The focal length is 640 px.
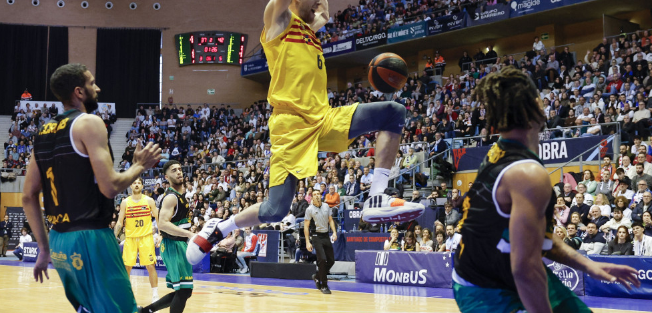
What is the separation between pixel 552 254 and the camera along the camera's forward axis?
3.13m

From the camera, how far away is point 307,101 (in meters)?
5.12

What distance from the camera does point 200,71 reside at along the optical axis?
34.5m

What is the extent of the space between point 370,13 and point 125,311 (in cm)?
2525

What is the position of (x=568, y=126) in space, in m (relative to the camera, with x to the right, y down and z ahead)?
(5.86, -0.73, 15.59)

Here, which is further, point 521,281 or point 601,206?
point 601,206

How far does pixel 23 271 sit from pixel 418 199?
11247mm

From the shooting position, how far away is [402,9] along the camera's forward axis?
25.8 meters

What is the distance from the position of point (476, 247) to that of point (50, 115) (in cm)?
3165

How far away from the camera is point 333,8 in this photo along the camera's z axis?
105 ft

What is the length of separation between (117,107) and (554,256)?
109 ft

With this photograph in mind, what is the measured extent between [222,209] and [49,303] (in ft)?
27.8

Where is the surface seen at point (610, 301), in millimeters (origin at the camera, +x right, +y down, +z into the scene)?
(4415, 2249, 10008)

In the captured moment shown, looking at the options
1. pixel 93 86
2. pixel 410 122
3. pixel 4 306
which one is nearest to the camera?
pixel 93 86

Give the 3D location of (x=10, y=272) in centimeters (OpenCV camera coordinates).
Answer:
(-853, 314, 1741)

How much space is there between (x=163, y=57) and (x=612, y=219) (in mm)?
27756

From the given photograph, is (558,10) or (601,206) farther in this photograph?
(558,10)

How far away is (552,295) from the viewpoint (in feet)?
9.53

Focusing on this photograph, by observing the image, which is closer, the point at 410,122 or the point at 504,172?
the point at 504,172

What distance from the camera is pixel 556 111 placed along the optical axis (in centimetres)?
1625

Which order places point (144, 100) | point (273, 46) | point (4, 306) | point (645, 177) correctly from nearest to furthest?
point (273, 46), point (4, 306), point (645, 177), point (144, 100)

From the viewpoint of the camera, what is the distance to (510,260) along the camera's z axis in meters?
2.75

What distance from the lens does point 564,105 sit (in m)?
16.2
